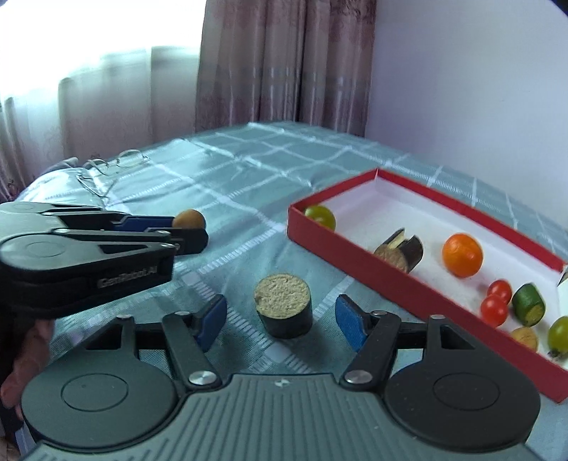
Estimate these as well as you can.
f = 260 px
Q1. Compute the norm of the vector from the red box at pixel (398,283) to the orange at pixel (462,254). Answer in m. Leave out the unit.
A1. 0.087

Q2. Compute the norm of the vector from the spot at (252,310) to the green round fruit at pixel (321,217). Answer in m. Leave out the unit.
A2. 0.103

Q3. Compute the norm of the vector from the spot at (93,73) to the spot at (283,251). Answer in m. Leave out the unit.
A3. 0.939

Q4. Compute the norm of the vector from the spot at (279,254) to the spot at (337,260). Answer in m. Leave out the unit.
A4. 0.051

Q5. Compute the norm of the vector from the spot at (368,33) to the spot at (345,241). Answer in m. Leave out the unit.
A5. 1.342

Q6. Tell me which of the green round fruit at pixel (321,217) and the red box at pixel (398,283) is more distant from the lens.
A6. green round fruit

